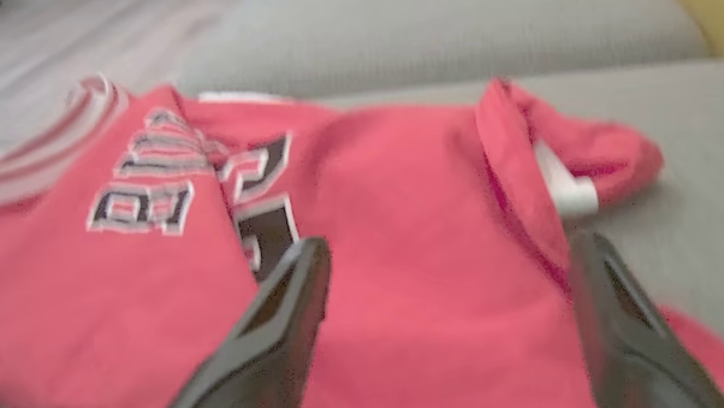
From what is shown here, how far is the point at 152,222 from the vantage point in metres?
0.26

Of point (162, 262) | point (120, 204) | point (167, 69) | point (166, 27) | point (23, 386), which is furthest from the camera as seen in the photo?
point (166, 27)

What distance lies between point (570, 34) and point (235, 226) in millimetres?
420

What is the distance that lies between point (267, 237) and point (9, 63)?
2.12 m

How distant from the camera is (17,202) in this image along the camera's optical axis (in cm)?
32.9

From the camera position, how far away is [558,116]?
263mm

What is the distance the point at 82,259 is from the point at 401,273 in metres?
0.13

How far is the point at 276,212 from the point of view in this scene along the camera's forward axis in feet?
0.83

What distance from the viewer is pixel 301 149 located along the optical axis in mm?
261

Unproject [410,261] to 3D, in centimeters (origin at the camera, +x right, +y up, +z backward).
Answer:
(1.8, -2.1, -21.6)

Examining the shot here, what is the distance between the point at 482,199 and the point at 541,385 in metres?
0.08

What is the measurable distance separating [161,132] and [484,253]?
0.18m

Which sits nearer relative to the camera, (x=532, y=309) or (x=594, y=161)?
(x=532, y=309)

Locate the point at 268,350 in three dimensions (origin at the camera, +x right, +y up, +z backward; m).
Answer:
(-0.013, -0.021, -0.086)

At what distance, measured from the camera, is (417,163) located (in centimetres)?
24.1

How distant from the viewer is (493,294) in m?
0.19

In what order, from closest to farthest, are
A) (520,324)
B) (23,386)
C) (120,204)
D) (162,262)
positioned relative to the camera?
(520,324) < (23,386) < (162,262) < (120,204)

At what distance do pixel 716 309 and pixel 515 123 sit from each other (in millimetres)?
109

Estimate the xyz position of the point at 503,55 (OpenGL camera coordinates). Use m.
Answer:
(0.134, 0.140, -0.550)

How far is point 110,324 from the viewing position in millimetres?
222

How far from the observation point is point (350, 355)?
0.608 feet

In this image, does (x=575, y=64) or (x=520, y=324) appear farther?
(x=575, y=64)
